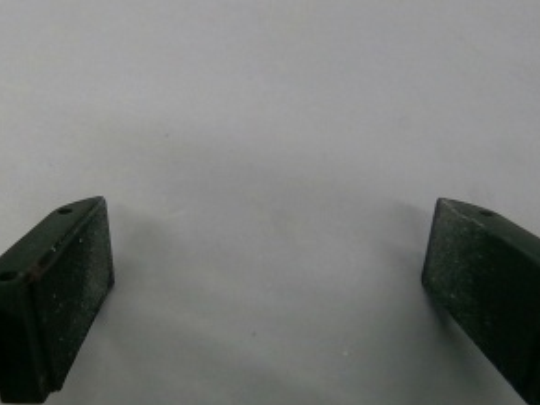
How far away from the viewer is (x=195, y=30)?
0.560 ft

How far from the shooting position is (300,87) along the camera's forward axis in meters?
0.167

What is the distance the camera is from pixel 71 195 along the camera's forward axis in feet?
0.462

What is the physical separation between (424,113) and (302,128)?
51 mm

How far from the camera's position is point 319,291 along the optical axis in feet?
0.456

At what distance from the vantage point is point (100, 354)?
12.4cm

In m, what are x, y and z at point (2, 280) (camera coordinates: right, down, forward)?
(-0.046, 0.013, 0.065)

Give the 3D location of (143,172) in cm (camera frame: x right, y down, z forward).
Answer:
(-4.7, -1.1, 14.7)

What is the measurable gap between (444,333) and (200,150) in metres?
0.107

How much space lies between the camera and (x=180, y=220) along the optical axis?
0.466ft

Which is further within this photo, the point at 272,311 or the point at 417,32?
the point at 417,32

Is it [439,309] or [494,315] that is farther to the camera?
[439,309]

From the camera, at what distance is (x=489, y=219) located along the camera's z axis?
0.094 metres

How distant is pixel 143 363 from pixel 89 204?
61 millimetres

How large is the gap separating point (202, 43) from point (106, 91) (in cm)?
4.5

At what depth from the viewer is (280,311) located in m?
0.135

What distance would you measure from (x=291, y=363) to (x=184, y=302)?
0.132 ft

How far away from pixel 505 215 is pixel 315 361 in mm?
90

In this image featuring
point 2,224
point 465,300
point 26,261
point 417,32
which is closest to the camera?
point 26,261

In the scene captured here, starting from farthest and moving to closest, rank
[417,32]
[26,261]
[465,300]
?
[417,32]
[465,300]
[26,261]

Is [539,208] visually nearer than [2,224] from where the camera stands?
No

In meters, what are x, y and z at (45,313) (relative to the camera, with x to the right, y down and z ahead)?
(-0.040, 0.020, 0.069)

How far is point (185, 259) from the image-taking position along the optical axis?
13.8 cm
